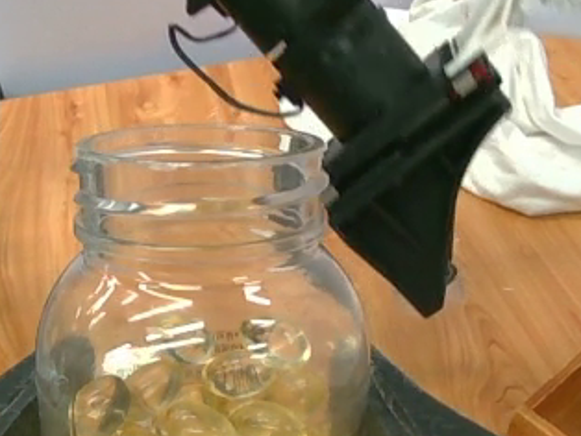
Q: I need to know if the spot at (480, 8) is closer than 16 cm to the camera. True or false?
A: false
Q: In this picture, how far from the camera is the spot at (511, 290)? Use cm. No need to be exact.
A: 57 cm
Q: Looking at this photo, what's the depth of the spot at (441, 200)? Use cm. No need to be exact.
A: 36 cm
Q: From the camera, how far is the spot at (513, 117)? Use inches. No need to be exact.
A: 28 in
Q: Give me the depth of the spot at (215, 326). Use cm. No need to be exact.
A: 9 cm
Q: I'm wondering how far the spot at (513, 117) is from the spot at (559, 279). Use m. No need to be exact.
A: 0.19 m
